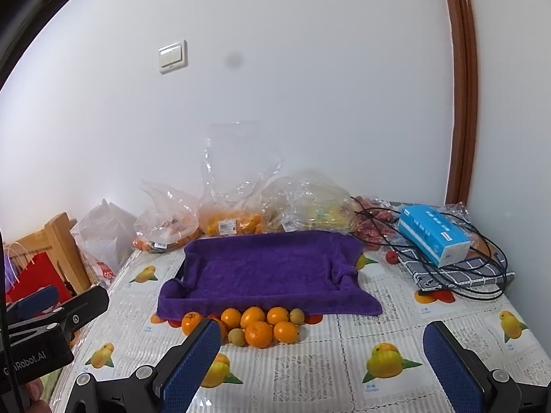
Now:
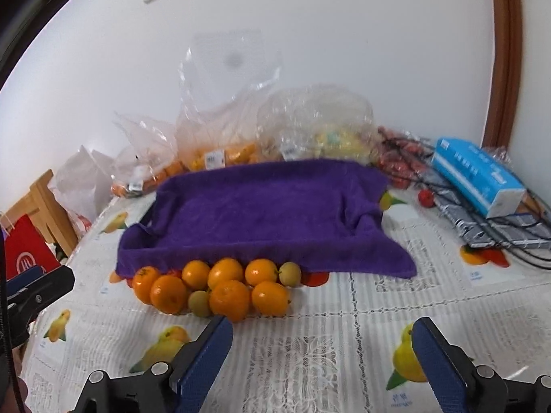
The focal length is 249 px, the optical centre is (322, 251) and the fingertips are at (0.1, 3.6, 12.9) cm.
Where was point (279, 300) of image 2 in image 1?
[291, 333]
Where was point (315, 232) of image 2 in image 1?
[311, 288]
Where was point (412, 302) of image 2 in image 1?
[378, 330]
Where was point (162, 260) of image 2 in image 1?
[202, 307]
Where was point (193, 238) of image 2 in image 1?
[221, 291]
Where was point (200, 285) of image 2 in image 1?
[235, 325]
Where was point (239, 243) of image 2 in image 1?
[259, 296]
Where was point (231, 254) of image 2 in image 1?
[256, 304]
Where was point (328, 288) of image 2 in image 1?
[322, 324]
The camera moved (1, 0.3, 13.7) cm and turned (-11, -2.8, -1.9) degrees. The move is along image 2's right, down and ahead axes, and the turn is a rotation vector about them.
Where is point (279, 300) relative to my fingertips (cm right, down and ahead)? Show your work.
Match in image 1: (291, 333)
Lens distortion: too large to triangulate
Depth by eye: about 22.1 cm
Right of the camera: about -3.9 cm
Down from the camera: about 4.5 cm
From the fingertips = (right, down, depth) - fingertips = (-3.9, 4.5, 22.1) - (0.1, 3.6, 12.9) = (-4.0, 0.9, 9.2) cm
If I closed now, would that point be between the fingertips? no
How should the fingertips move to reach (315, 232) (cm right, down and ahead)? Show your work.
Match in image 1: (311, 288)
Lens distortion: small
Without the rotation = (311, 288) rotated by (11, 2.8, 1.9) degrees = (323, 240)
Parallax in x = 323 - 315 = 8 px, too small to triangulate
Depth by eye: about 31.0 cm
Right of the camera = (x - centre x) * depth / focal length = (315 - 322) * 31.0 / 249 = -0.9 cm
Down from the camera = (y - centre y) * depth / focal length = (232 - 251) * 31.0 / 249 = -2.4 cm
From the fingertips = (right, down, depth) - fingertips = (-0.9, -2.4, 31.0) - (0.1, 3.6, 12.9) = (-1.0, -6.0, 18.1) cm
If I closed now, would that point be between the fingertips? no
